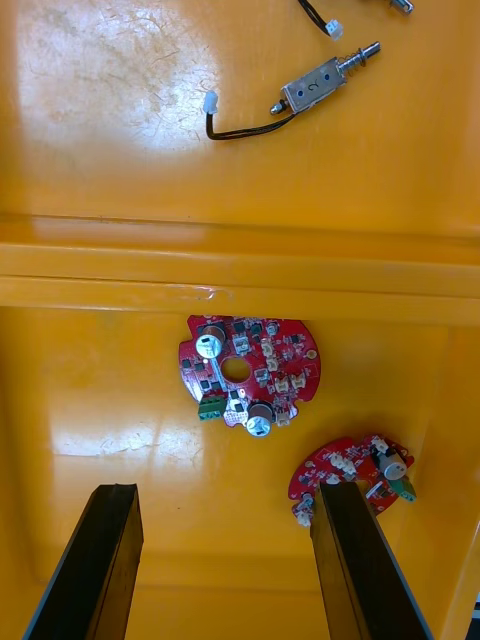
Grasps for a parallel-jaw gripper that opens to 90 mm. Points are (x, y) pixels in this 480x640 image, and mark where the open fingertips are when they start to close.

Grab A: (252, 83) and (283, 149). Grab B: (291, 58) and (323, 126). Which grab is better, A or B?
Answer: B

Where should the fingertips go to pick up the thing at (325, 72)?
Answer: [[306, 49], [337, 117]]

